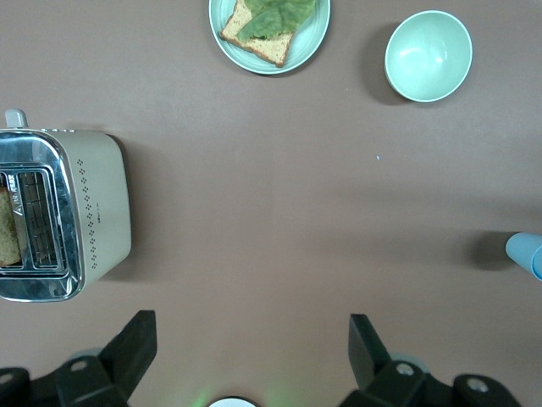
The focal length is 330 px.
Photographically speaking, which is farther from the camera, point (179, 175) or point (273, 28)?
point (179, 175)

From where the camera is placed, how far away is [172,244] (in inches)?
25.60

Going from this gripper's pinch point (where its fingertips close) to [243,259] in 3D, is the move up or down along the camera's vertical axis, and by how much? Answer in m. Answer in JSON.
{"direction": "down", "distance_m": 0.042}

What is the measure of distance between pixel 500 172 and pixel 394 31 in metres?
0.317

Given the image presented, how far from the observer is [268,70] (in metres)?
0.561

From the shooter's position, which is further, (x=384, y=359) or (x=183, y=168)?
(x=183, y=168)

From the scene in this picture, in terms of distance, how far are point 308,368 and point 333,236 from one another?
0.967 feet

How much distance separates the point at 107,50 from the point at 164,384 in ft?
2.247

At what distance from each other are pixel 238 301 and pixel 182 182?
26.3cm

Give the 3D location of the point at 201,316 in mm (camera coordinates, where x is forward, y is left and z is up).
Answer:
(679, 149, -227)

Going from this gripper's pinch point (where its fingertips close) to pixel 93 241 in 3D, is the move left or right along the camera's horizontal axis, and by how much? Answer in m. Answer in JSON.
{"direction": "left", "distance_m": 0.269}

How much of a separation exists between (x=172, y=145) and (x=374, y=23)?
415 mm

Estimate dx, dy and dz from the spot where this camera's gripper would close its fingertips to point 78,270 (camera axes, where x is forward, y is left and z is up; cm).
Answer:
(32.0, 28.0, -3.2)

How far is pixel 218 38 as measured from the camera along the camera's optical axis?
551 millimetres

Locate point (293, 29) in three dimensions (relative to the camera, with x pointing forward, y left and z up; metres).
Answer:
(0.542, -0.033, 0.295)

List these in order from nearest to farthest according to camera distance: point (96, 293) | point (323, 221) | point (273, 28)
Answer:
1. point (273, 28)
2. point (323, 221)
3. point (96, 293)

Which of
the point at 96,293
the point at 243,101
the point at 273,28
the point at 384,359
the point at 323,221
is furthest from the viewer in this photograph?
the point at 96,293

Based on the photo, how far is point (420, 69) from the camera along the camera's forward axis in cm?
55.3

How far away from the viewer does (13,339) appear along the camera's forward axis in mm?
708

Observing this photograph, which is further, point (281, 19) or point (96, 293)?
point (96, 293)

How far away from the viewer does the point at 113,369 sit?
11.5 centimetres

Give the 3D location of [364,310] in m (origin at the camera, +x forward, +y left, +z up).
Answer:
(0.661, -0.184, -0.209)

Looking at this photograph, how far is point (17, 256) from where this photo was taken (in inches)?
19.02

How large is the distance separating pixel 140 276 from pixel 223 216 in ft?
0.715

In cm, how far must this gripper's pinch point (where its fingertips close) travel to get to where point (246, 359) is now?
59.2

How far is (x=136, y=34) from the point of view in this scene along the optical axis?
0.574 metres

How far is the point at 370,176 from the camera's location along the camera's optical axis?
0.607 m
